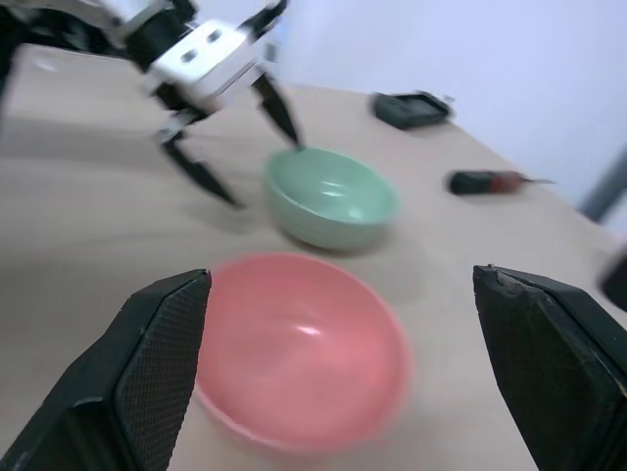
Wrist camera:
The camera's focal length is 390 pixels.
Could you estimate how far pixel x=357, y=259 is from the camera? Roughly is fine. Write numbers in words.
Three hundred seventy millimetres.
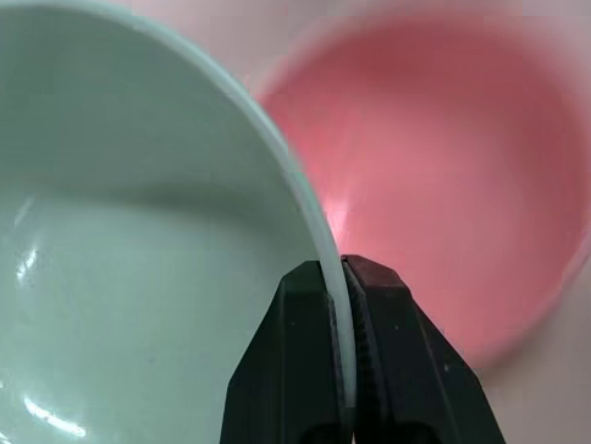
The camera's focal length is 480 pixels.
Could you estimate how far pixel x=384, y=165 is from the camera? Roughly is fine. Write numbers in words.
Two hundred forty-two millimetres.
